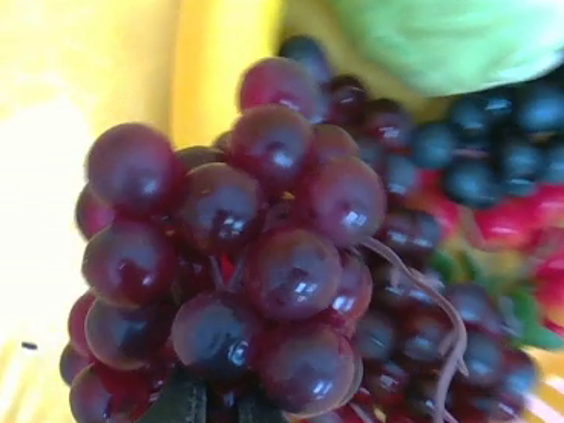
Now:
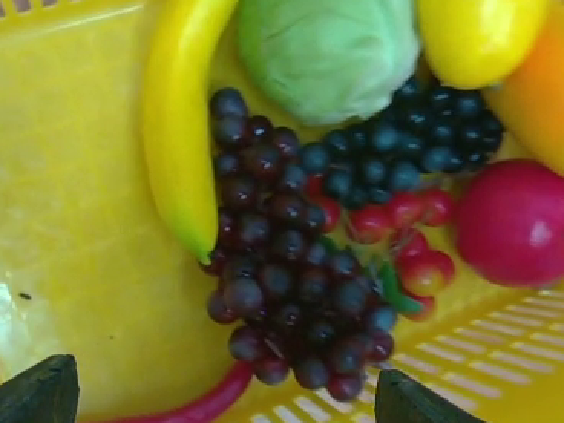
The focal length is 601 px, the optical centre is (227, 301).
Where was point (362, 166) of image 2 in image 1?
[502, 153]
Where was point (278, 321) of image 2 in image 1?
[372, 385]
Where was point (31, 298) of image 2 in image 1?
[37, 347]
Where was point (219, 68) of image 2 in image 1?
[293, 2]
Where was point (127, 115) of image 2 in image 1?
[153, 84]
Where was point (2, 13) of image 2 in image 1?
out of view
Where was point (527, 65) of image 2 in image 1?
out of view
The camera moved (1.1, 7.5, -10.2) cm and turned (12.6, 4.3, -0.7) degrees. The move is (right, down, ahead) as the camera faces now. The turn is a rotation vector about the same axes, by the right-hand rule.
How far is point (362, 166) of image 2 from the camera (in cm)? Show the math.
In image 1: (502, 153)
Lens distortion: small
Corrected for the turn = (502, 153) rotated by (-12.6, -4.3, 0.7) degrees = (443, 293)
Shift in y = 293 - 166 = 127 px
Pixels from centre = 293 - 301 = -8 px
Depth = (focal length * move down - pixels from centre * move ahead) / shift = (601 * 7.5 - (-8) * (-10.2)) / 127 = (4507.5 - 81.6) / 127 = 4425.9 / 127 = 34.8 cm
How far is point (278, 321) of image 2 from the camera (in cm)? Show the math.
In image 1: (372, 385)
Lens distortion: small
Corrected for the turn = (372, 385) rotated by (-12.6, -4.3, 0.7) degrees = (330, 526)
Shift in y = 526 - 321 = 205 px
Pixels from centre = 526 - 301 = 225 px
Depth = (focal length * move down - pixels from centre * move ahead) / shift = (601 * 7.5 - 225 * (-10.2)) / 205 = (4507.5 - (-2295)) / 205 = 6802.5 / 205 = 33.2 cm
